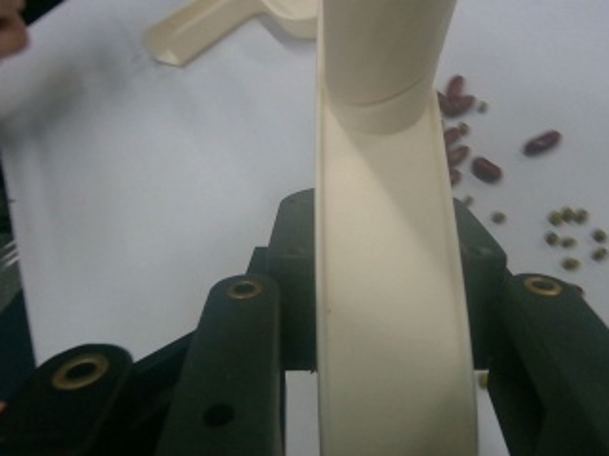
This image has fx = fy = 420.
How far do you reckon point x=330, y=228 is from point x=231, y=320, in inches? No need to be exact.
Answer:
Just about 1 in.
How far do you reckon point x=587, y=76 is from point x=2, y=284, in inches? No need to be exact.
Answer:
Just about 60 in.
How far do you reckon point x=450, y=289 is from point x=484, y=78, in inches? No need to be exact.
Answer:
Just about 7 in.
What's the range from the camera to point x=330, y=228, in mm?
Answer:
Close to 80 mm.
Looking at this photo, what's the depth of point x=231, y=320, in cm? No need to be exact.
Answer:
Maybe 7 cm.
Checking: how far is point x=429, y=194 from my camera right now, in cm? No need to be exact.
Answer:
Point x=429, y=194 sits about 8 cm away.
